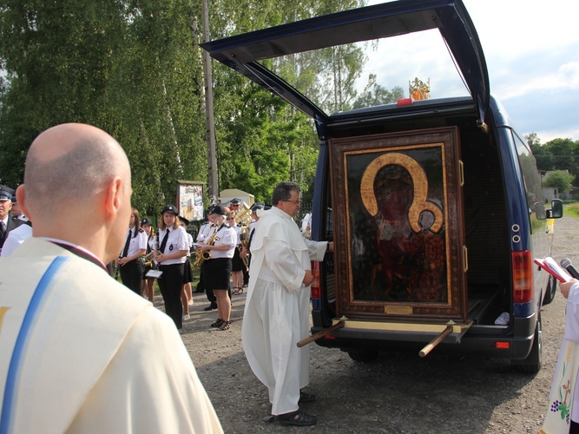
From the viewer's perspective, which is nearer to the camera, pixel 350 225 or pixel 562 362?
pixel 562 362

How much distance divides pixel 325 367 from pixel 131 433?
16.9 ft

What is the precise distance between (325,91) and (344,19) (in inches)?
1184

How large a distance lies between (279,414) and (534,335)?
239cm

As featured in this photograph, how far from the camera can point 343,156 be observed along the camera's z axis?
4.88m

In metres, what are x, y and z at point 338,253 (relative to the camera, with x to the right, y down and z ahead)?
(0.47, 0.35, 4.97)

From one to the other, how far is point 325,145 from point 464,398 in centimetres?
274

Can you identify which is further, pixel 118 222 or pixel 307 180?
pixel 307 180

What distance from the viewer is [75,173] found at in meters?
1.21

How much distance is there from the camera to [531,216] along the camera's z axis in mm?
4803

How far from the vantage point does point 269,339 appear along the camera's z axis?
4.73m

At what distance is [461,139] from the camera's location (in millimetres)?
6534

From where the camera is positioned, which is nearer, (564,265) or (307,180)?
(564,265)

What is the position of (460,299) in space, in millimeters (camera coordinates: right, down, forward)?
(1488, 721, 4496)

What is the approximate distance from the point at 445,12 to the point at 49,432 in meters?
3.01

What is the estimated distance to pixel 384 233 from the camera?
4.85 metres

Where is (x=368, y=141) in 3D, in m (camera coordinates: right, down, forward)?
(0.72, -0.70, 4.74)

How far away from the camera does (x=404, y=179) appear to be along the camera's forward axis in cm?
470

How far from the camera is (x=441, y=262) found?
461 centimetres

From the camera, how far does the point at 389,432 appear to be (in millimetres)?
4100

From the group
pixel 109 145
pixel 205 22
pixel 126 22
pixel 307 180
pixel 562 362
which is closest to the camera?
pixel 109 145

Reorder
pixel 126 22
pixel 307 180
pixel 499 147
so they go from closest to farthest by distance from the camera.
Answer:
1. pixel 499 147
2. pixel 126 22
3. pixel 307 180

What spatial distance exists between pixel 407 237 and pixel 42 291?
400cm
